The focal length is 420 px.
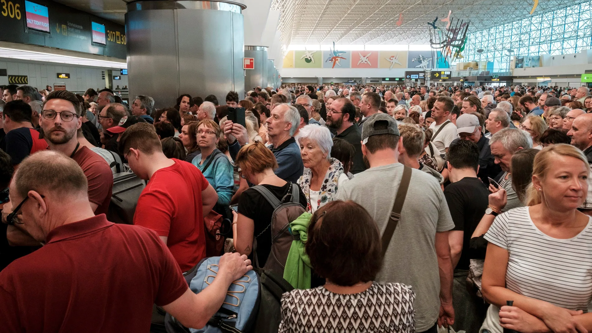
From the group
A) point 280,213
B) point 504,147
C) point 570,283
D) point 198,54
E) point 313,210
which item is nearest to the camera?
point 570,283

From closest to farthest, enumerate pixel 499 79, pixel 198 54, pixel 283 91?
pixel 198 54 → pixel 283 91 → pixel 499 79

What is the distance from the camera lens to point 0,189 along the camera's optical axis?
268 centimetres

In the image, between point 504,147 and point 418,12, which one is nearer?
point 504,147

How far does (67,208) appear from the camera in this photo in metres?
1.53

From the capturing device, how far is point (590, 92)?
13.7 meters

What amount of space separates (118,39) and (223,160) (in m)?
12.1

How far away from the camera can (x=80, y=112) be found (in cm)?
314

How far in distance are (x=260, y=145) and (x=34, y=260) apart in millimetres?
1759

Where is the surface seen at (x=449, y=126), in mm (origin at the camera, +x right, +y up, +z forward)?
(2059, 544, 5652)

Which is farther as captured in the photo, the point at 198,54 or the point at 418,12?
the point at 418,12

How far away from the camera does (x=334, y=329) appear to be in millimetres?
1696

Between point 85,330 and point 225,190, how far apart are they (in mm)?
2185

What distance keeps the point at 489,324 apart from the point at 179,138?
3767mm

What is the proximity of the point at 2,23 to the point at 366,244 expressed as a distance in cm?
915

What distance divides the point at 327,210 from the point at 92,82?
81.2ft

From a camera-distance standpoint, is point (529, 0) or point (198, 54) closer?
point (198, 54)

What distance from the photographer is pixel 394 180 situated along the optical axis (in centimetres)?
213

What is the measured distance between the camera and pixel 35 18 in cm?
912

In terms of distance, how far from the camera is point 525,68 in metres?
33.4

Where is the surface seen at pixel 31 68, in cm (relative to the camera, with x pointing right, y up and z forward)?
(-1134, 422, 1806)

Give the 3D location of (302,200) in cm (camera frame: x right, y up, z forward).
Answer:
(4, -23, 282)

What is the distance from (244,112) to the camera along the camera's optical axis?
4.49 metres
